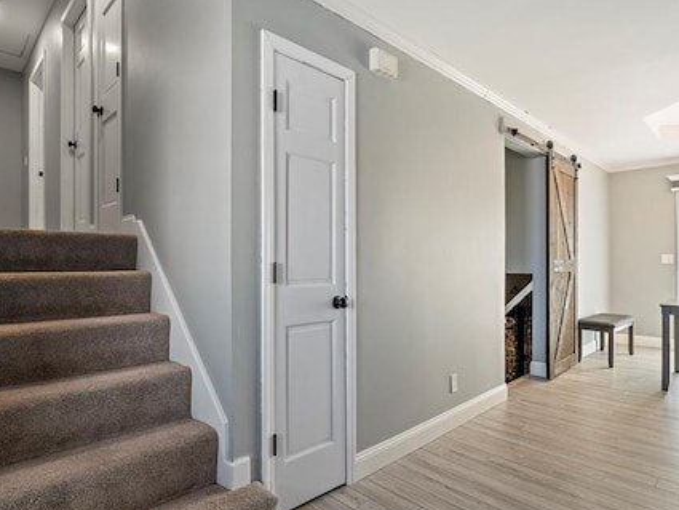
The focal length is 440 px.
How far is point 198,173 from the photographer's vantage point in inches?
82.0

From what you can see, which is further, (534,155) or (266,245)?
(534,155)

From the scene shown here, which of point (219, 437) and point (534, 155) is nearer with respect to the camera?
point (219, 437)

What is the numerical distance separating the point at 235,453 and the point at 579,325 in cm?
448

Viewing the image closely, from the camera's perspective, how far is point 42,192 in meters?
4.59

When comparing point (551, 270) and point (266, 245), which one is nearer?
point (266, 245)

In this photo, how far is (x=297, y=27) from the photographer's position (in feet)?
7.04

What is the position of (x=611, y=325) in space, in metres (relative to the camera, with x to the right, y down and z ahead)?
(2.91, 0.76, 4.82)

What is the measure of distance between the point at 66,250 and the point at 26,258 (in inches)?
7.4

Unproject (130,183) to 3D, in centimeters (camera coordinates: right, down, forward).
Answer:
(-134, -46, 277)

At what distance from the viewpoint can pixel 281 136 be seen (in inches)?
80.7

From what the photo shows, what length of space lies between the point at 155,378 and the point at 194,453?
37cm

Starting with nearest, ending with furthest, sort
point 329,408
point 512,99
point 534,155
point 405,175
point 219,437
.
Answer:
point 219,437 → point 329,408 → point 405,175 → point 512,99 → point 534,155

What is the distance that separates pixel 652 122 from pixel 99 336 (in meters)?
5.51

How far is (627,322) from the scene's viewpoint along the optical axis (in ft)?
16.9

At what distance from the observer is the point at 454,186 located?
3.21 meters

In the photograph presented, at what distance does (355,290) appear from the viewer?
2.39m

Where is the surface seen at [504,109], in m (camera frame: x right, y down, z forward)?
(1.41, -1.25, 3.84)

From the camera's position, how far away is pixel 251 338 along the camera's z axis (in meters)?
1.94

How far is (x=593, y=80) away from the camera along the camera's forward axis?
339 cm

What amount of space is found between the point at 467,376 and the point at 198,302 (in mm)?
2174

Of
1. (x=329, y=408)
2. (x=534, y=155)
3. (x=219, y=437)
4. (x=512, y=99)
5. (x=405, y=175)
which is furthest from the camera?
(x=534, y=155)

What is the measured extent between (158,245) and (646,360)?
5.51m
